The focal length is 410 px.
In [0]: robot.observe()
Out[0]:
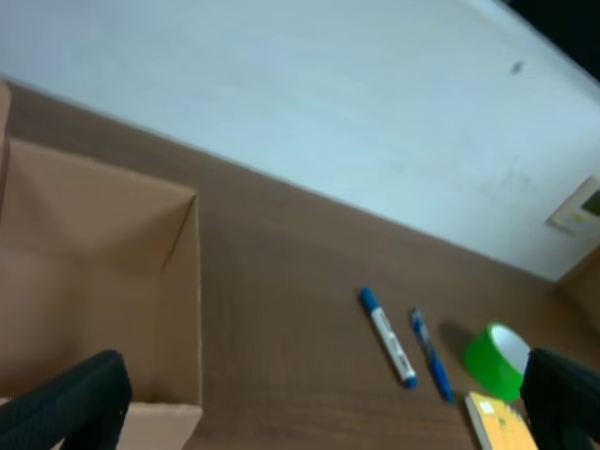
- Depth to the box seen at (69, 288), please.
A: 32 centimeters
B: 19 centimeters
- A
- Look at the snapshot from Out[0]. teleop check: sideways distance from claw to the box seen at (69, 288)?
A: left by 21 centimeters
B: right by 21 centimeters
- A
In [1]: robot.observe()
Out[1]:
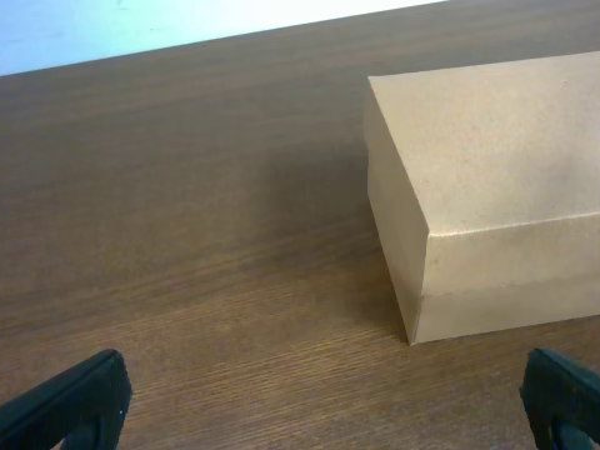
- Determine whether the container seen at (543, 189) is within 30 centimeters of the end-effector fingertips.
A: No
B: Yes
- B
